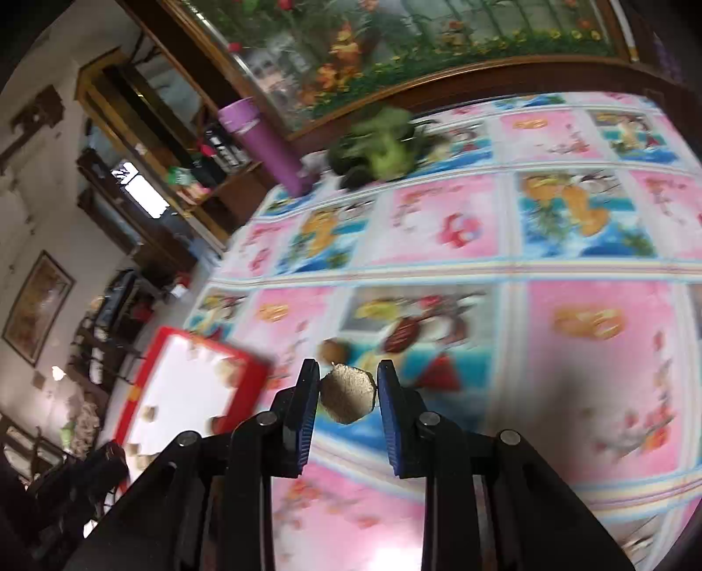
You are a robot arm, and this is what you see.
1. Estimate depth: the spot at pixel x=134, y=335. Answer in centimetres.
312.1 cm
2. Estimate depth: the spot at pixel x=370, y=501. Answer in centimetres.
12.7 cm
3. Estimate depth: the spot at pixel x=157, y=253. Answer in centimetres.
306.4 cm
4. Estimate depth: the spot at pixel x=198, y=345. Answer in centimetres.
31.8 cm
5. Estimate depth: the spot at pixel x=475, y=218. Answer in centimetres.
21.7 cm
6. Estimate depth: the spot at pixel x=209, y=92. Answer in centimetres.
105.4 cm
